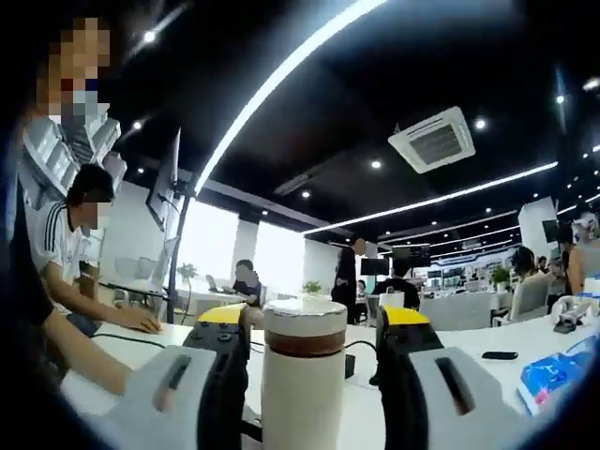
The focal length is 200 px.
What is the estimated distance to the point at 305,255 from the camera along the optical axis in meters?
5.73

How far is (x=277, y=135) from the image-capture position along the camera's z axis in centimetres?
262.7

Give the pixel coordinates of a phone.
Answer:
(499, 355)

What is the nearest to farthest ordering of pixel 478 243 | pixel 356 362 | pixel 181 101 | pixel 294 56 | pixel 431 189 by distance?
pixel 356 362 → pixel 294 56 → pixel 181 101 → pixel 431 189 → pixel 478 243

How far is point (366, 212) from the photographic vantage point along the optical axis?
4721 millimetres

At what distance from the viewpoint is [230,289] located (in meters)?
2.23

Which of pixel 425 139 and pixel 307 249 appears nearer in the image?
pixel 425 139

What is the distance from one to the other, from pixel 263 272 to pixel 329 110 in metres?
3.92

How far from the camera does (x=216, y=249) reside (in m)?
3.99

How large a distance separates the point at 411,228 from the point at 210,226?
17.516ft

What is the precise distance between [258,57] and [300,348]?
2.28m

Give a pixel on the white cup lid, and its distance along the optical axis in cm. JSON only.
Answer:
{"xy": [303, 319], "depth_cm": 10.0}

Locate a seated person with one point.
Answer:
(67, 244)

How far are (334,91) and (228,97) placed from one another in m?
1.27

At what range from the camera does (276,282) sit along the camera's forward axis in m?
4.82

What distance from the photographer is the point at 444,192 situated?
11.351 ft

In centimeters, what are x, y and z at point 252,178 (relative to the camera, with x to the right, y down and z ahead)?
(-111.9, -78.8, 369.1)

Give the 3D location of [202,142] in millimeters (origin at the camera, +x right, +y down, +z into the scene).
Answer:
(-1688, -1199, 2629)

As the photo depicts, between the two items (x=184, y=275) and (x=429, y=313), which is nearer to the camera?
(x=429, y=313)

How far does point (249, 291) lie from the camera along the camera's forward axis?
2324mm

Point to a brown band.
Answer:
[303,344]
